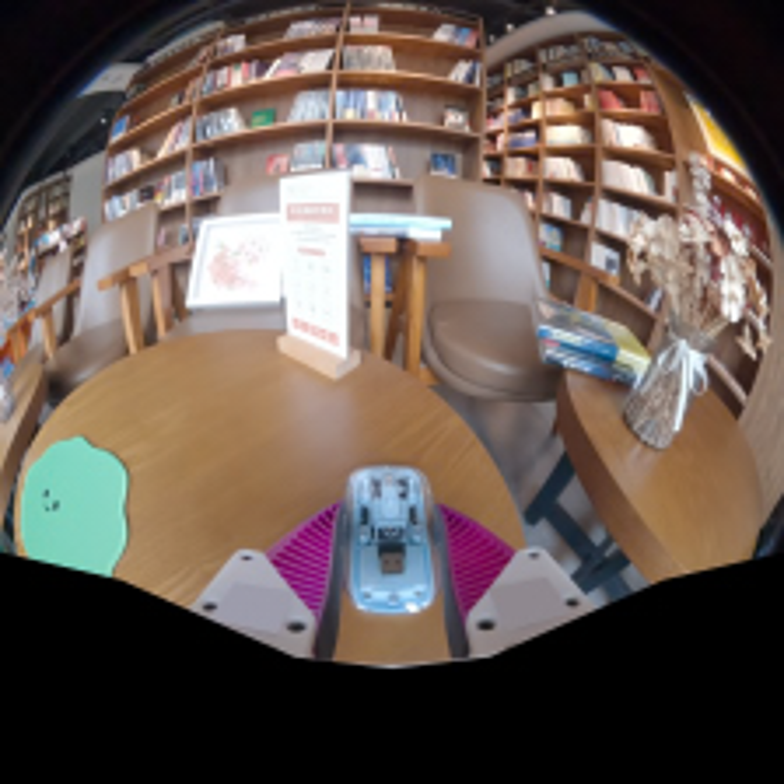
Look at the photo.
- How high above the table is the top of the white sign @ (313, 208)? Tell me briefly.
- It reaches 8.2 inches.
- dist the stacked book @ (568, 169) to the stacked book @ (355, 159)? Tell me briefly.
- About 69.7 inches.
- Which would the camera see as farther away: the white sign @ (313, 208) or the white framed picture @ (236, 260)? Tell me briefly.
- It would be the white framed picture.
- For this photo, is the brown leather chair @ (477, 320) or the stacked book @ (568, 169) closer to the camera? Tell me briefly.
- Should be the brown leather chair.
